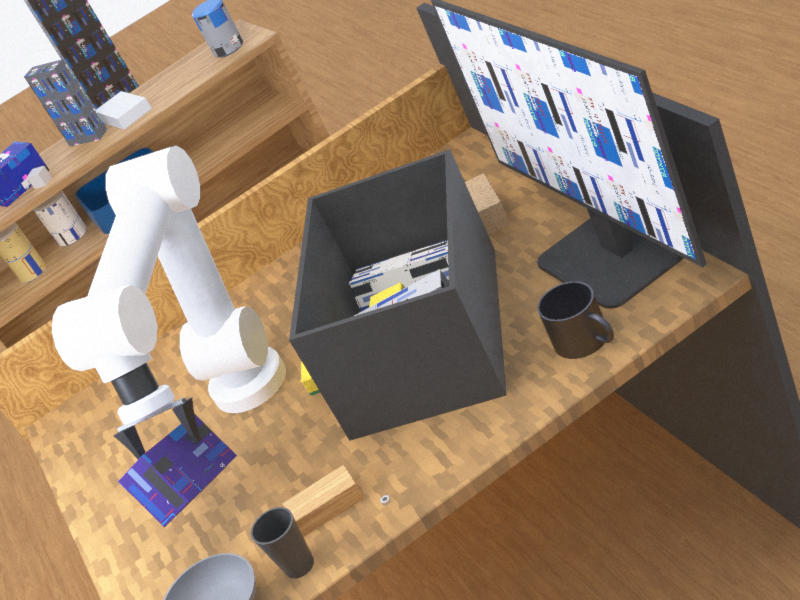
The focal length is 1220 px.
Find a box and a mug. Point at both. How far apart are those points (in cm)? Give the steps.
Box: at (176, 471), depth: about 176.1 cm
Mug: at (578, 328), depth: about 181.6 cm
Offset across the image: about 62.1 cm
Depth offset = 181.6 - 176.1 = 5.5 cm
Straight-line distance = sqrt(offset across the image^2 + depth offset^2) = sqrt(62.1^2 + 5.5^2) = 62.3 cm
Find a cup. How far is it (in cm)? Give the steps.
Pixel: (283, 542)
Opposite edges: (261, 514), (311, 567)
Span in the image = sqrt((311 - 261)^2 + (567 - 514)^2) = 73 px
Actual span: about 10.3 cm
Depth = focal length * actual span / span in the image = 1220 * 10.3 / 73 = 172.1 cm
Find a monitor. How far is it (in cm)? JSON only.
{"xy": [580, 149], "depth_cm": 183.4}
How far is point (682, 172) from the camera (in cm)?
182.9
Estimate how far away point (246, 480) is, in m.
1.941
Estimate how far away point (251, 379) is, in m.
2.077
